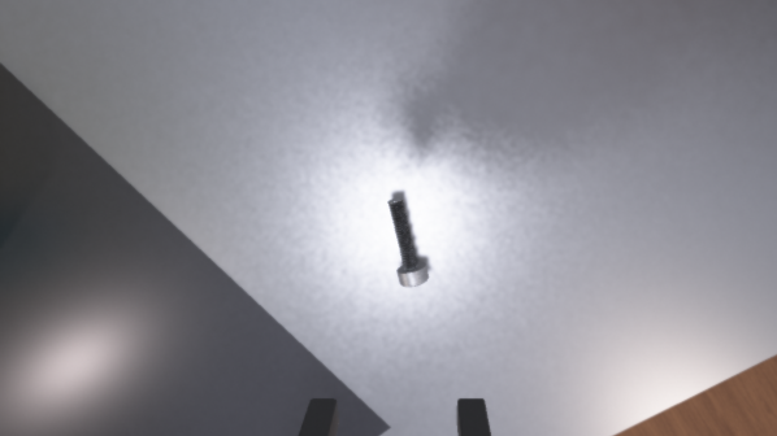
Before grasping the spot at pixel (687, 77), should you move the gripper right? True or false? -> True
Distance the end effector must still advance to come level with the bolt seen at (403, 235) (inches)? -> The bolt seen at (403, 235): 7.2 inches.
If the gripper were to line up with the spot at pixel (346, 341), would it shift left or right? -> I'd say left.
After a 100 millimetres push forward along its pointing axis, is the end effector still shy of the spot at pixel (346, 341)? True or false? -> True
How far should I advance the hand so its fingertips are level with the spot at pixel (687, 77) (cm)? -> I'd say 19.7 centimetres.
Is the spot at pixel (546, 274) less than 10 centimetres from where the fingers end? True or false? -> False
